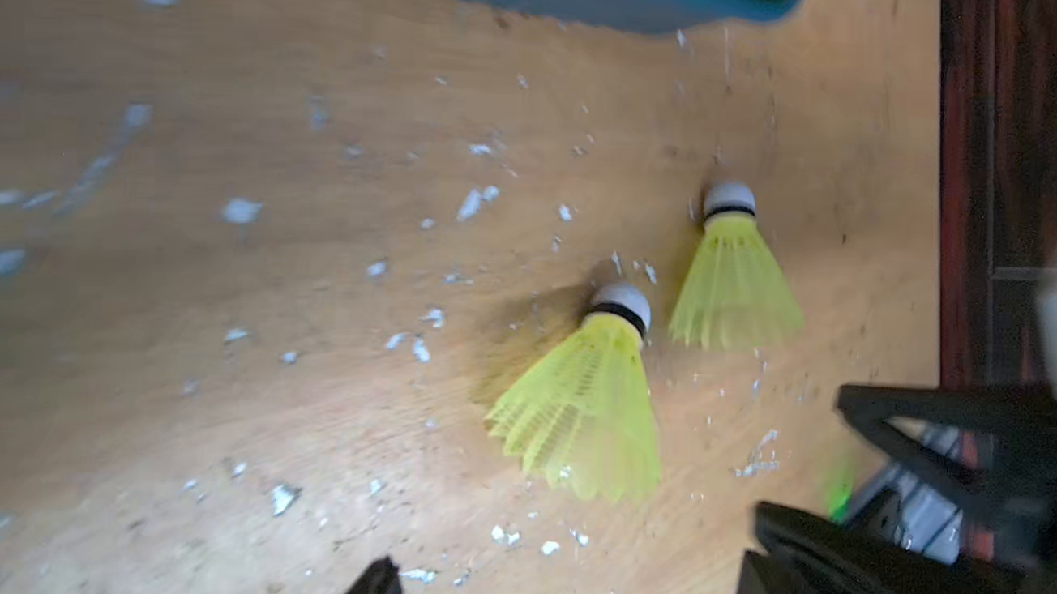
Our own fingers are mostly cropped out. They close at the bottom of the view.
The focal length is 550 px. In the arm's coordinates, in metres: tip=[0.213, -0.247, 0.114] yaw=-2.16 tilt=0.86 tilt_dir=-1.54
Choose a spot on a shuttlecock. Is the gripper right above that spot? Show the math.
Shuttlecock: pixel (573, 418)
Spot straight below the gripper: (329, 440)
Error right in the image ≈ 0.088 m
Error up in the image ≈ -0.005 m, after correcting for the viewing angle (in raw pixels, the point is above the landing spot)
Image right, in the arm's axes = (cos(yaw), sin(yaw)) = (cos(-2.16), sin(-2.16)) = (-0.556, -0.831)
Image up, in the arm's axes = (-sin(yaw), cos(yaw)) = (0.831, -0.556)
Move = error right · image right + error up · image up = 0.088 · (-0.556, -0.831) + (-0.005) · (0.831, -0.556) = (-0.053, -0.070) m
Goal = tip + move = (0.213, -0.247) + (-0.053, -0.070) = (0.160, -0.317) m
Distance to move = √((-0.053)² + (-0.070)²) = 0.088 m
Lined up (within 0.02 m)? 0.088 ≥ 0.02, so no
